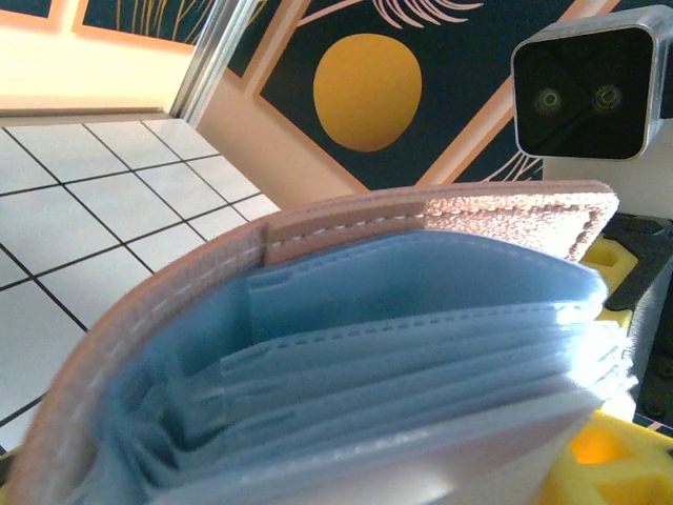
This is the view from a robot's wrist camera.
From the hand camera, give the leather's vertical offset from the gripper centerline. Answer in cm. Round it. Up 4 cm.
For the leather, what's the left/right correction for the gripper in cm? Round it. Right 4 cm.
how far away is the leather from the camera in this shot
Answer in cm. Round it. ~8 cm.
